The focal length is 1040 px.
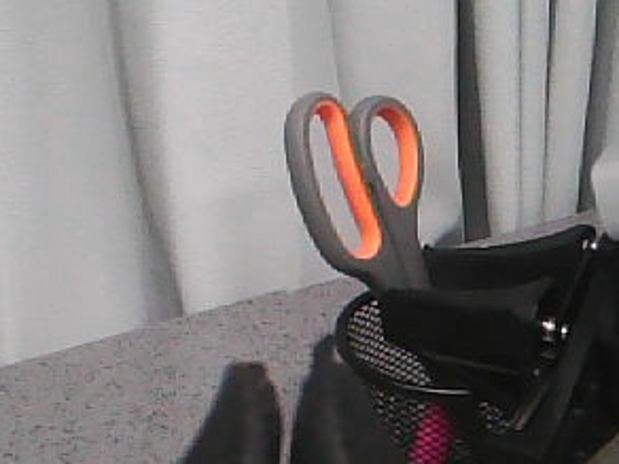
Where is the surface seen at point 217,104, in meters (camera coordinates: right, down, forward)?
(-0.052, -0.072, 0.588)

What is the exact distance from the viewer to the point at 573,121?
2.523 ft

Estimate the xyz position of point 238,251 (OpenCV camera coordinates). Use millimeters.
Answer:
(-43, 11, 638)

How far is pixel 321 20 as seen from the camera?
600 mm

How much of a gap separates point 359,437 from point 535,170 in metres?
0.684

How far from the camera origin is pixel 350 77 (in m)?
0.672

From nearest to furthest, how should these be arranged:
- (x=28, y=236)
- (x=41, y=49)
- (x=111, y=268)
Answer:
1. (x=41, y=49)
2. (x=28, y=236)
3. (x=111, y=268)

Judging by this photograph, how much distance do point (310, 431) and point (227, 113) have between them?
1.659ft

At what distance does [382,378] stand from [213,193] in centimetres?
24.5

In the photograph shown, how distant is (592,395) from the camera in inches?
13.68

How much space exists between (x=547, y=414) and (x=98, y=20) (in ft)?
1.093

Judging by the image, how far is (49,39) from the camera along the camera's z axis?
526mm

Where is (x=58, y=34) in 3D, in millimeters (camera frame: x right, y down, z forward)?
(-129, -101, 529)

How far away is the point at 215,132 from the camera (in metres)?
0.595

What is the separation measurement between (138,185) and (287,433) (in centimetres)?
22.7

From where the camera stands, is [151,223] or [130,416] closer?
[130,416]

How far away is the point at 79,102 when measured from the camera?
0.553 metres

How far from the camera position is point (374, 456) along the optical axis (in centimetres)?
9.2

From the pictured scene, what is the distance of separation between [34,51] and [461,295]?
0.260 metres

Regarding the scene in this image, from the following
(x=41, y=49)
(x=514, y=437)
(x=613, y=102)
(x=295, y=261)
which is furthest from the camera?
(x=613, y=102)

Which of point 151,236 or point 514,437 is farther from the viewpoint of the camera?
point 151,236

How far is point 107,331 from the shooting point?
2.032 feet

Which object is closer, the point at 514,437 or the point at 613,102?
the point at 514,437
